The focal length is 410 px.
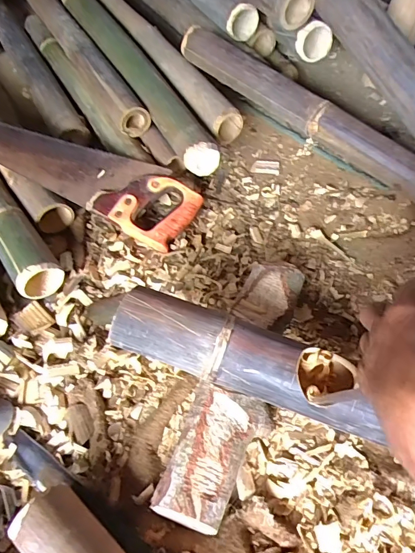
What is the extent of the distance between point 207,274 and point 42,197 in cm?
27.8

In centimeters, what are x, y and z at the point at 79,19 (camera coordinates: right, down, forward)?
(-27.0, -54.2, 85.8)

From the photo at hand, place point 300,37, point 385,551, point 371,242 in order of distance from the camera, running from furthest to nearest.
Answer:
point 300,37, point 371,242, point 385,551

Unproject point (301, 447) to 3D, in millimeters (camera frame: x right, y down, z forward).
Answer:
(110, 200, 483)

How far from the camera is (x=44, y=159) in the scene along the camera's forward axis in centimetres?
65.6

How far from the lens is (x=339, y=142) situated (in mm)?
652

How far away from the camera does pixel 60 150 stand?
2.164 ft

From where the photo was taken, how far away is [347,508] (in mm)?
438

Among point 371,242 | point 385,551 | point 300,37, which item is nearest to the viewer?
point 385,551

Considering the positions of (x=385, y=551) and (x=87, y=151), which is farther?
(x=87, y=151)

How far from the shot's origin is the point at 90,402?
1.662ft

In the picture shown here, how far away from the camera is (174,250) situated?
636mm

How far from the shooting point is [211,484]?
1.347 feet

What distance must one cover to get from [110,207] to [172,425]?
335 mm

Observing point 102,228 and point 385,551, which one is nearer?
point 385,551

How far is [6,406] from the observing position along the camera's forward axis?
1.664ft

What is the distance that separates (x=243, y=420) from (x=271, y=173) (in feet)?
1.473

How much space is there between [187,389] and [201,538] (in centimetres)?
15.6

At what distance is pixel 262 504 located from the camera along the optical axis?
43.6cm

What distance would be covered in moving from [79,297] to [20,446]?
0.664ft

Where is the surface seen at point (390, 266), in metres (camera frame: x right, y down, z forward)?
(0.278, -0.015, 0.620)

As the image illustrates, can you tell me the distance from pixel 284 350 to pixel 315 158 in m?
0.451

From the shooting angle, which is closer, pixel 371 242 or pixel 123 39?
pixel 371 242
